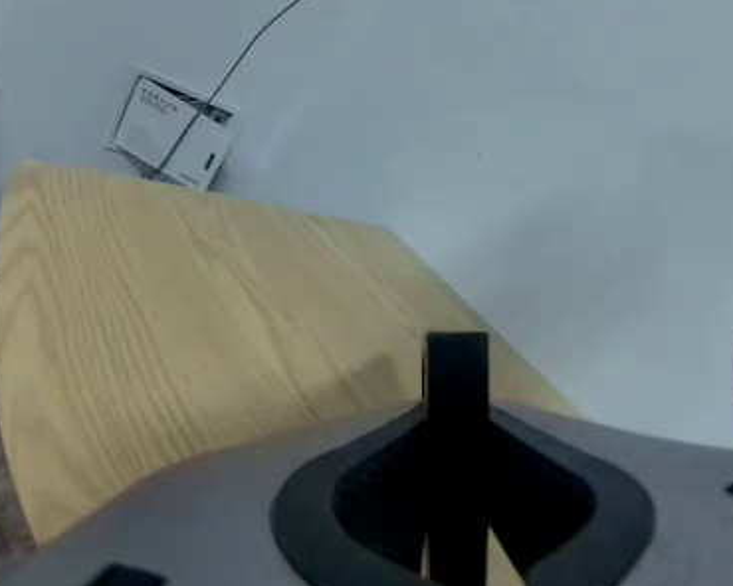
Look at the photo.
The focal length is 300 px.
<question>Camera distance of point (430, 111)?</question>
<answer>22.2 inches</answer>
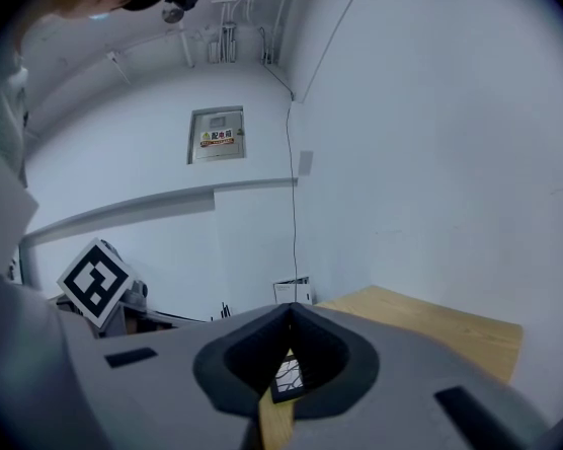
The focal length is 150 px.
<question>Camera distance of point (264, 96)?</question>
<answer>46.3 inches</answer>
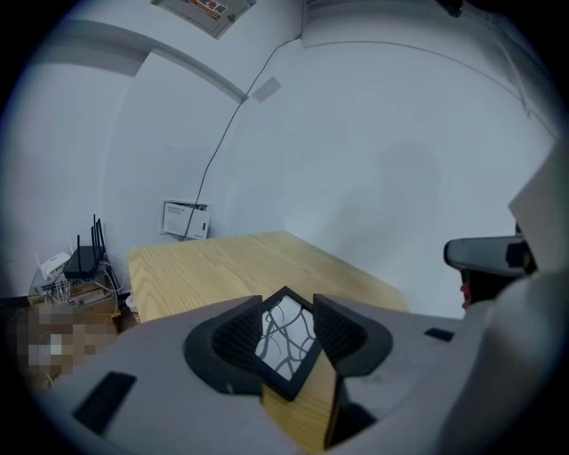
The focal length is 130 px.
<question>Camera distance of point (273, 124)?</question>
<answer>26.6 inches</answer>
